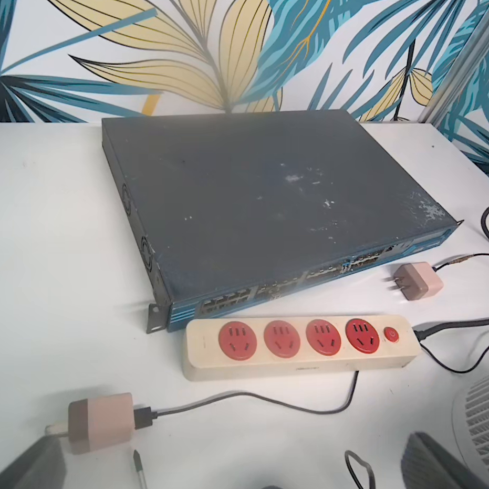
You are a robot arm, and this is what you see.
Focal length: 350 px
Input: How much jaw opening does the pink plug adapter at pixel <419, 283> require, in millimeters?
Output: 49 millimeters
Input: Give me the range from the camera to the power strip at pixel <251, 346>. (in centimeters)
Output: 33.0 centimeters
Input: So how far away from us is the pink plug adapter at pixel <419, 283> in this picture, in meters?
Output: 0.445 meters
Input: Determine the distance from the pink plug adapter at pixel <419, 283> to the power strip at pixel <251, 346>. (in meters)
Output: 0.250 meters
